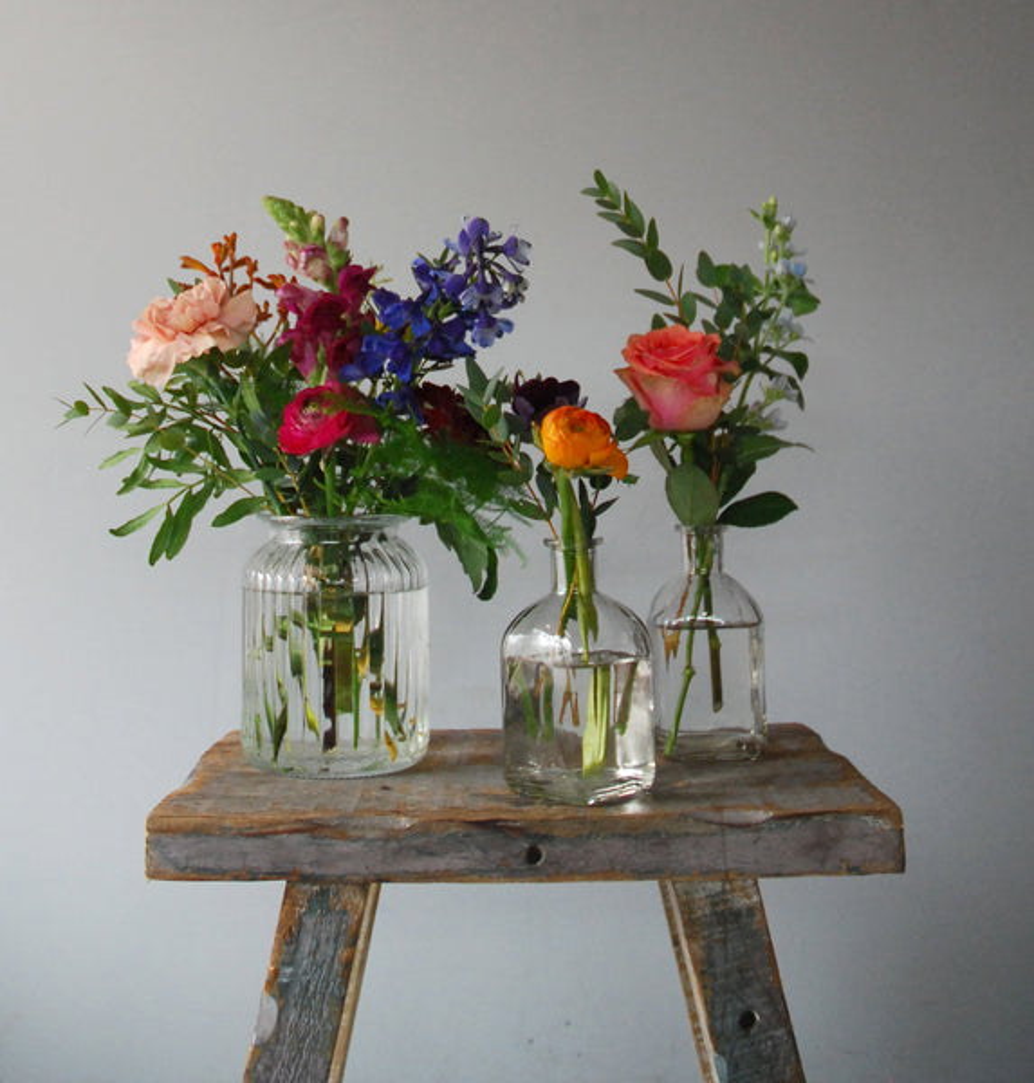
range to the small bud vase at pixel [578, 692]: 915 mm
true distance the small bud vase at pixel [578, 692] to the bouquet of flowers at pixel [710, 387]: 172 mm
depth reading for the wooden stool: 881 mm
distance camera to point [639, 296]: 1228 mm
depth to the large glass jar at pixel [336, 648]: 952 mm
more distant of the bouquet of flowers at pixel [710, 387] / point [767, 183]: Point [767, 183]
